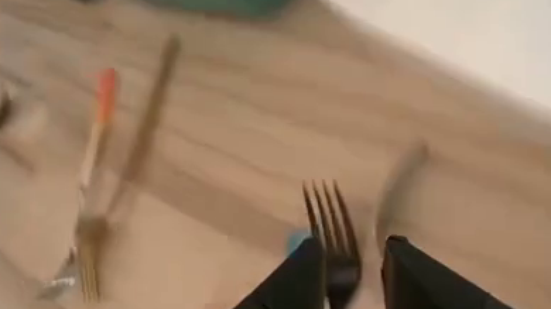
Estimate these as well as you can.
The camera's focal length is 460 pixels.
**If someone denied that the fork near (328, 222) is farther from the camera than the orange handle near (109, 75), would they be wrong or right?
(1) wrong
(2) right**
2

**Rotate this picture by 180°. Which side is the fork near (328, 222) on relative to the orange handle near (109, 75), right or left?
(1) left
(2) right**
1

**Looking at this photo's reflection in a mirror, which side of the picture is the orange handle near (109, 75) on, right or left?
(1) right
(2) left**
1

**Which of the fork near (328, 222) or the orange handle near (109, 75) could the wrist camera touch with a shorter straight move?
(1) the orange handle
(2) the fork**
2

